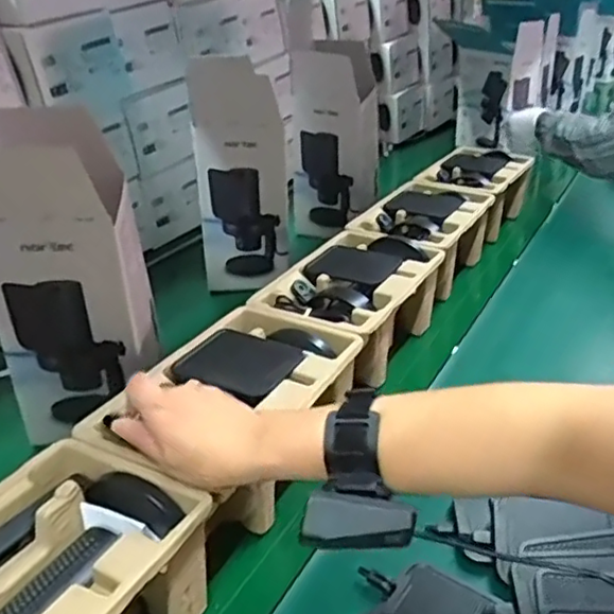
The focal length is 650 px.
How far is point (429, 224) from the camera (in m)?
0.90
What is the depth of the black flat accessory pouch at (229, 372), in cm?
59.1
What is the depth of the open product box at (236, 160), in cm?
89.5
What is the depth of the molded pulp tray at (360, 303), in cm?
77.4
